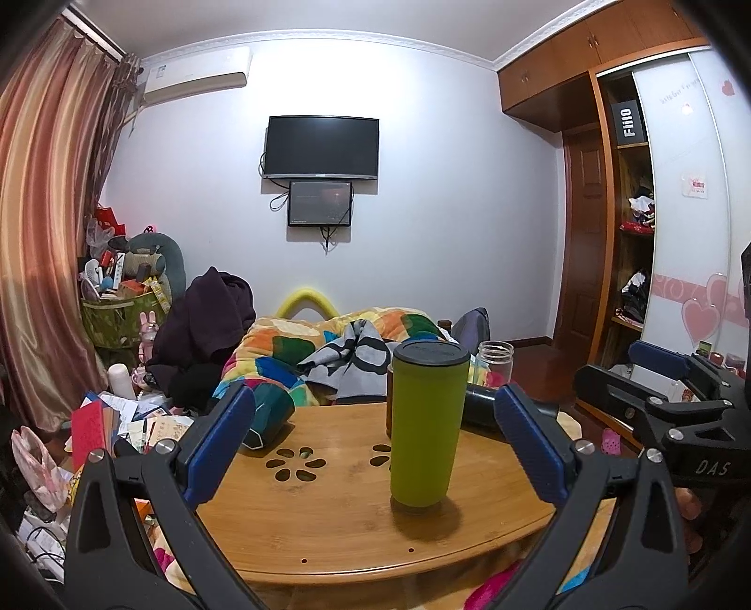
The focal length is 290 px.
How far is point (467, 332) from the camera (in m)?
1.976
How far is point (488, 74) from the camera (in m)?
1.772
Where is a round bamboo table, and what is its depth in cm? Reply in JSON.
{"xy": [329, 530], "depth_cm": 22.0}
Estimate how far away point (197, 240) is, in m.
1.664
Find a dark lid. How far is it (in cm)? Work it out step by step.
Pixel: (431, 354)
Endpoints: (394, 353), (469, 353)
Span in the image = 469 - 394 = 75 px
Physical span ≈ 6.3 cm
Distance from the camera = focal length · physical span / span in the image = 290 · 6.3 / 75 = 24.4 cm
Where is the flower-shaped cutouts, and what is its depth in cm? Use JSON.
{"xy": [296, 467], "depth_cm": 31.8}
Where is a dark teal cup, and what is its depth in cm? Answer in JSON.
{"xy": [270, 415], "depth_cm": 35.7}
